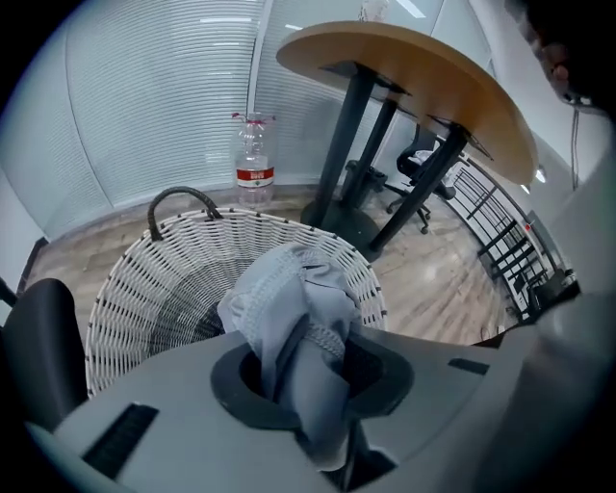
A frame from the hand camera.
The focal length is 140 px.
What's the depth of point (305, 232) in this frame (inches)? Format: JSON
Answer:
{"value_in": 10.1}
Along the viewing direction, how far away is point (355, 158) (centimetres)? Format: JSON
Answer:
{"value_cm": 108.0}
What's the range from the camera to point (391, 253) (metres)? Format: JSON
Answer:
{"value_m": 0.929}
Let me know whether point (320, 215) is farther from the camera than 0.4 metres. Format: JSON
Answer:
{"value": true}
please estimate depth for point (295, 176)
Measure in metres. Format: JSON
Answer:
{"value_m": 1.089}
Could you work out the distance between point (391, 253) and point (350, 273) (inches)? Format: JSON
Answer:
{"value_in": 32.6}
